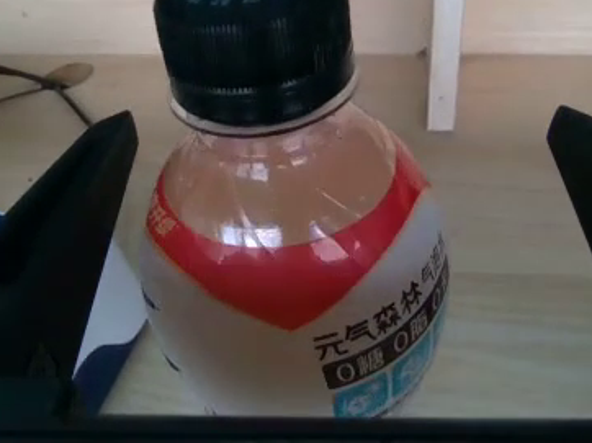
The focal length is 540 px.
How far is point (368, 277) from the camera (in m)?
0.08
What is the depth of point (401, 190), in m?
0.09
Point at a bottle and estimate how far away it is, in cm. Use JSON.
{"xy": [293, 254], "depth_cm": 8.0}
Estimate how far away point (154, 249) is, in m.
0.09
